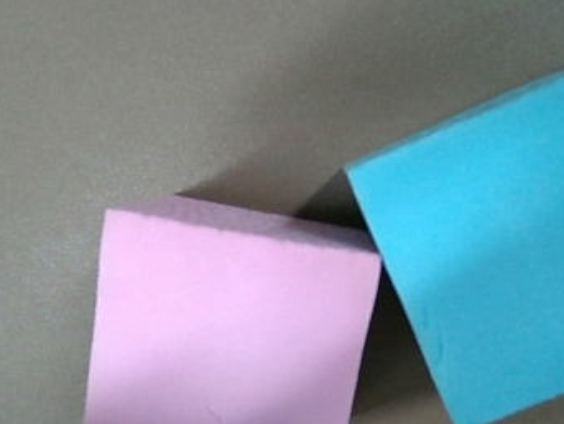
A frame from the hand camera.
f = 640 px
**Relative to the camera, is the light blue block at x=540, y=240 farther off than the spot at x=20, y=354? Reply YES or NO.**
NO.

**Tell which is farther away: the spot at x=132, y=260 or the spot at x=50, y=191.**
The spot at x=50, y=191.

**Check if the pink block at x=227, y=380 is closer to camera than the spot at x=258, y=219. Reply YES or NO.**
YES.

**Please tell me the depth of the spot at x=522, y=221 as seen from the camera.**
0.128 metres.

**What's the depth to the spot at x=517, y=32?**
0.181 metres.

**How far off is the spot at x=244, y=148 from whoever took this picture?**
0.189 metres.

